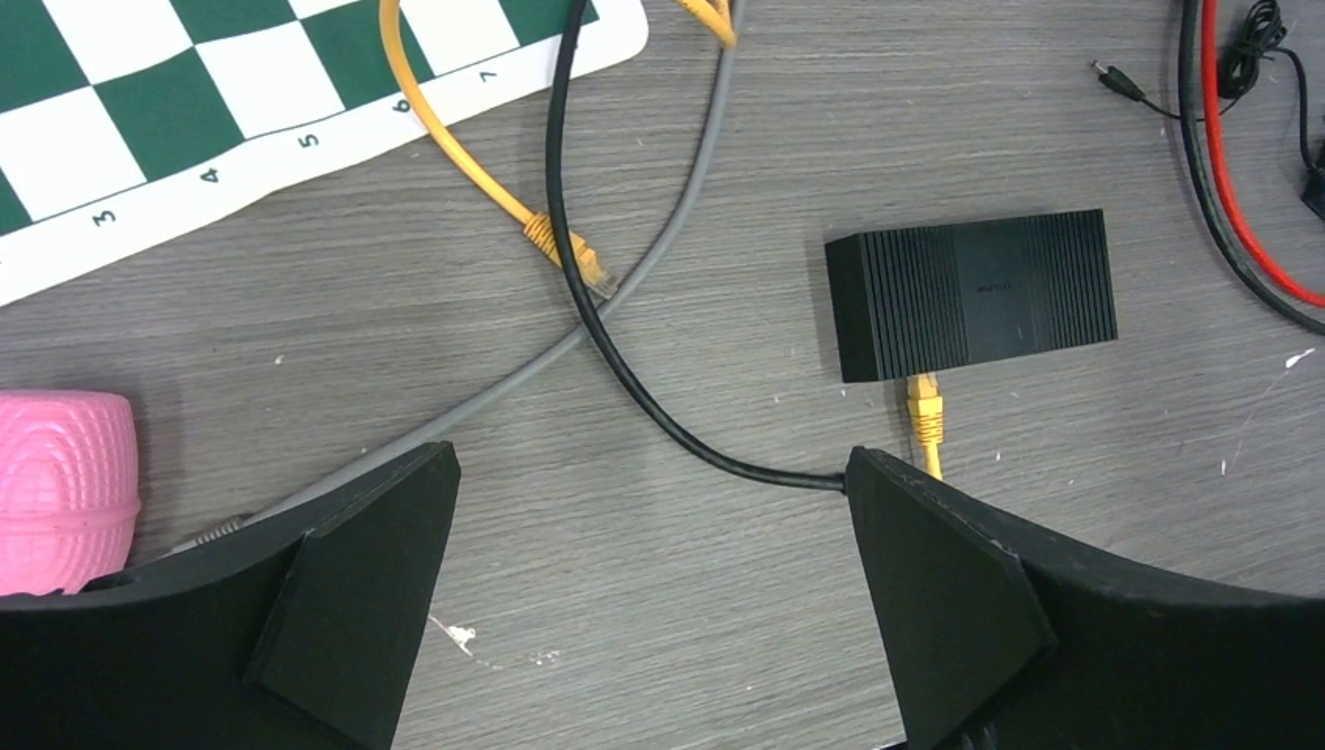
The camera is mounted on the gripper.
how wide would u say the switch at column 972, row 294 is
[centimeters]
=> Probably around 6.3 centimeters.
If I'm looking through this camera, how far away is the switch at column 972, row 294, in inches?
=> The camera is 12.0 inches from the switch at column 972, row 294.
